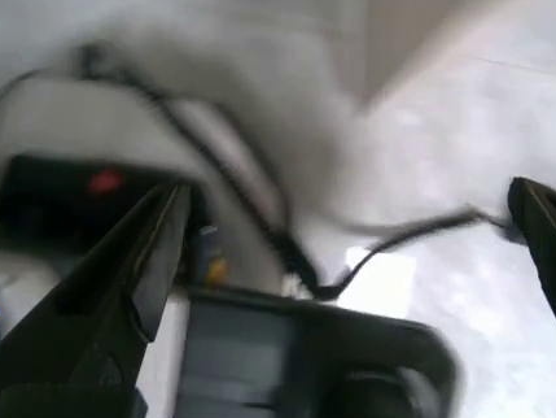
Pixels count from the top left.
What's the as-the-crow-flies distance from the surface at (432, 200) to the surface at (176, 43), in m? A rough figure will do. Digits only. 0.52
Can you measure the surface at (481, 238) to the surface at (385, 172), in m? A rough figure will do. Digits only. 0.21
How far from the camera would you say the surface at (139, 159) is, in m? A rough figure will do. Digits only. 0.54
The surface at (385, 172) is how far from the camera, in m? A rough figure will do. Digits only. 0.73
